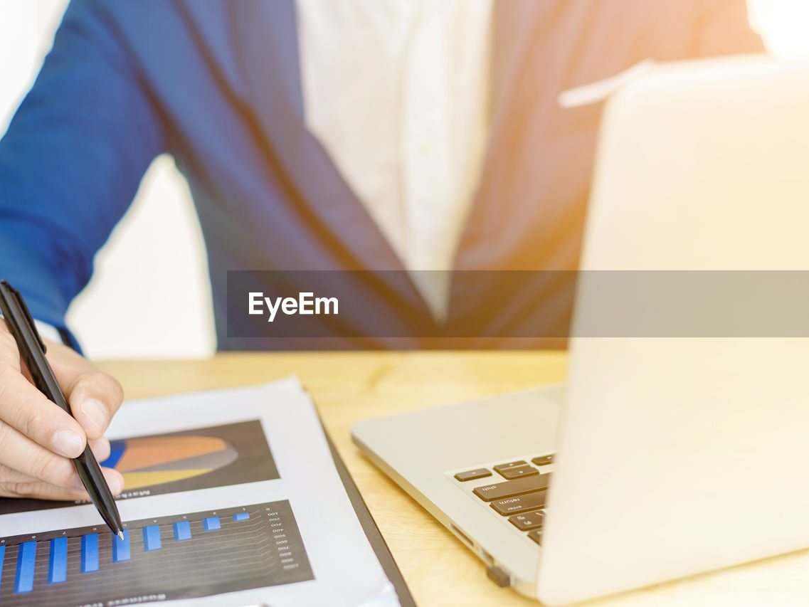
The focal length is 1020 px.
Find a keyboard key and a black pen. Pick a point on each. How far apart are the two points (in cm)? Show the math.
Keyboard key: pixel (513, 487), depth ≈ 45.3 cm
Black pen: pixel (54, 393), depth ≈ 46.4 cm
Offset in the image plane ≈ 21.2 cm
Depth offset = 46.4 - 45.3 = 1.1 cm
Straight-line distance = √(offset in the image plane² + depth offset²) = √(21.2² + 1.1²) = 21.2 cm
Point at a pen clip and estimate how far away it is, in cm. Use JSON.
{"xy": [27, 315], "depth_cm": 48.0}
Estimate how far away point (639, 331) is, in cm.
33.9
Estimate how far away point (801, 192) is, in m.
0.338
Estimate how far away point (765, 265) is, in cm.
34.5
